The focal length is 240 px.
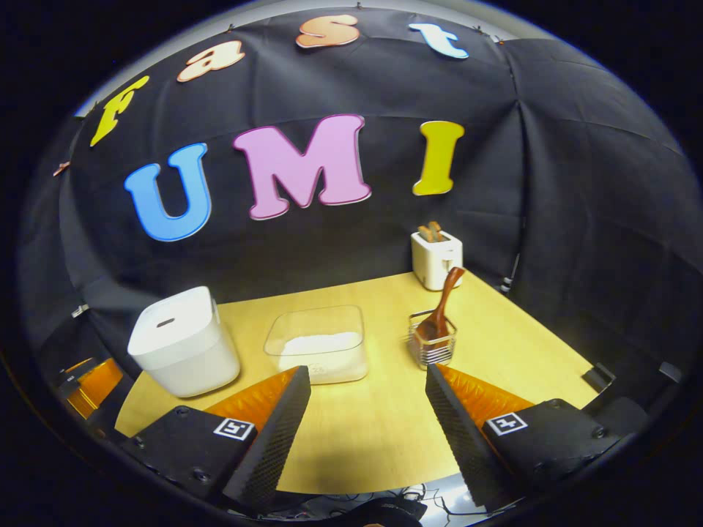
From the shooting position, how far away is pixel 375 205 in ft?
2.365

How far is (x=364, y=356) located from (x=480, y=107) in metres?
0.940

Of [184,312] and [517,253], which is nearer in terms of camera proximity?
[184,312]

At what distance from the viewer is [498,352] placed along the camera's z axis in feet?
1.321

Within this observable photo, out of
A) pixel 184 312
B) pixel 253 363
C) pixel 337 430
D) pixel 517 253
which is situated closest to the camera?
pixel 337 430

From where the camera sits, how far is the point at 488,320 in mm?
514

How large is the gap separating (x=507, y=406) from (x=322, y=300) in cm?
73.2

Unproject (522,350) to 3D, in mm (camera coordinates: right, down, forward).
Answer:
(374, 215, 381)

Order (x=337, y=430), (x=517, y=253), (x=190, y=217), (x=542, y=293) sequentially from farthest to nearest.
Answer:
(x=517, y=253) > (x=542, y=293) > (x=190, y=217) > (x=337, y=430)

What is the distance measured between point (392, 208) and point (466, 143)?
1.268 feet

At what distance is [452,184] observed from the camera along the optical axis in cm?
73.8

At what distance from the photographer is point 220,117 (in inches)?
17.13

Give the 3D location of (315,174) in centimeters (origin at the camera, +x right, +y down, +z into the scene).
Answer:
(-9.9, -27.8, 60.2)

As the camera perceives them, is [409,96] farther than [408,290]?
No

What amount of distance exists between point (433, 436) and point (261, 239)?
711 mm

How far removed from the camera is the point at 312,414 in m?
0.345

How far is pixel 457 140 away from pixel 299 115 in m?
0.508

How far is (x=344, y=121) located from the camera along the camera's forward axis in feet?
1.735

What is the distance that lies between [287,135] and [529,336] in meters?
0.829

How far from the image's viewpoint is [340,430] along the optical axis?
1.001 ft

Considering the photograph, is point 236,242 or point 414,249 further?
point 414,249

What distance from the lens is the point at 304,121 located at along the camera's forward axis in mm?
507

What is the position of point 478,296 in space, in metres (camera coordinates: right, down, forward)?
(0.386, 0.110, 0.635)
